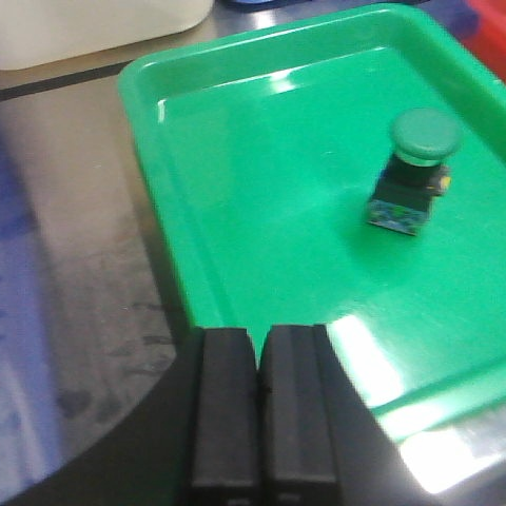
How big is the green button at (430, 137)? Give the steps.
Real size ≈ 3.4 cm
Opposite edges: (392, 137), (460, 137)
Apparent size = 460 − 392 = 68 px
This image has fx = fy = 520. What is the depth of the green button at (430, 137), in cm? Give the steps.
Depth = focal length × real size / apparent size = 520 × 3.4 / 68 = 26.0 cm
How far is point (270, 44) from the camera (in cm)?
41.9
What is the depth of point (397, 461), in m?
0.074
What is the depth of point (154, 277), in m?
0.312
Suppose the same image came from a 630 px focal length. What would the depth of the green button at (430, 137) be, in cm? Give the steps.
Depth = focal length × real size / apparent size = 630 × 3.4 / 68 = 31.5 cm
